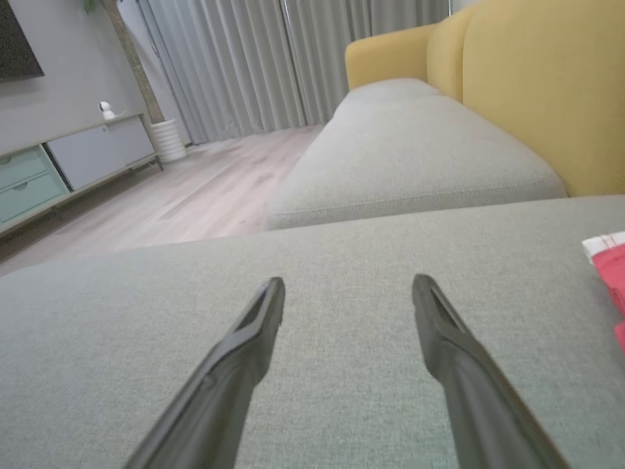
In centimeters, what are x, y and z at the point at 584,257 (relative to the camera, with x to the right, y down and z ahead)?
(22.4, 1.8, 24.1)

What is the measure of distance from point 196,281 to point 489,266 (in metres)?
0.283

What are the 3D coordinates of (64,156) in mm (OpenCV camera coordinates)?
(-1542, -481, 2154)

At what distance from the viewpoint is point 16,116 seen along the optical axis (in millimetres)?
2233

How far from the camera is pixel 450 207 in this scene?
1.727 feet

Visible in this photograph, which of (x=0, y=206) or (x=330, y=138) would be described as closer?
(x=330, y=138)

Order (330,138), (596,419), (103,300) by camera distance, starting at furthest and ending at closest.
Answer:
(330,138) > (103,300) > (596,419)

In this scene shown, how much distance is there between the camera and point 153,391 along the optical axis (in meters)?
0.220

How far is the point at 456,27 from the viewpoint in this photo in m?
1.389

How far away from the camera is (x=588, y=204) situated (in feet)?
1.103

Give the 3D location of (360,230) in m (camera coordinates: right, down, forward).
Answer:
(0.057, -0.004, 0.378)

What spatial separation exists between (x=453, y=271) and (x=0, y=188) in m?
2.377

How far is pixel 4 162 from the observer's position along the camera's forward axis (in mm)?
1850

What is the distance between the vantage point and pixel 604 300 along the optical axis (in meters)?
0.197

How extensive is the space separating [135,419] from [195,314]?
0.313ft

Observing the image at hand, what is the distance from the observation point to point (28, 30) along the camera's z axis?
7.773 ft

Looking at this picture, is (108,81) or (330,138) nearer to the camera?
(330,138)

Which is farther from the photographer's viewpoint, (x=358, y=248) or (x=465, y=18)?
(x=465, y=18)

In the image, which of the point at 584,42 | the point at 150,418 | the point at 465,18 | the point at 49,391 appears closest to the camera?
the point at 150,418

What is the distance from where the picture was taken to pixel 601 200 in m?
0.339

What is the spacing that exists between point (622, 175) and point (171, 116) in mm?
4051

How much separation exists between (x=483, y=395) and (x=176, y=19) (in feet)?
14.183

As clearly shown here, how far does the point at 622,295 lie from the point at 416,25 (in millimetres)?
3654
